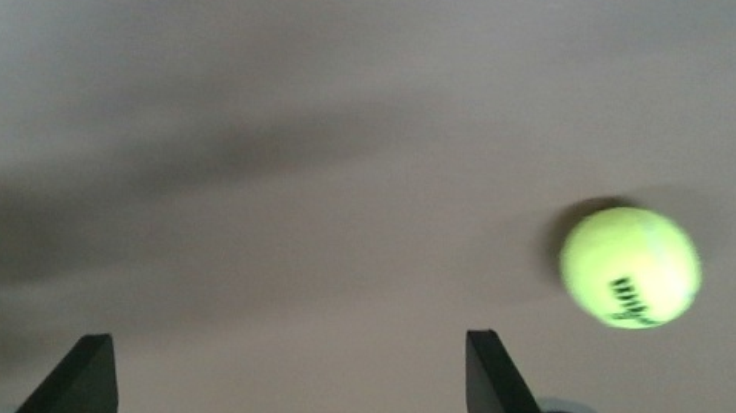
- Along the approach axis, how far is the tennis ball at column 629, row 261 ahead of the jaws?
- 145 millimeters
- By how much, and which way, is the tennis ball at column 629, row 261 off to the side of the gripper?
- right: 170 millimeters
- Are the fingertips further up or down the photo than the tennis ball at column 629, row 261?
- down
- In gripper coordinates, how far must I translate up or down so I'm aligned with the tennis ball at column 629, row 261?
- down: 29 millimeters
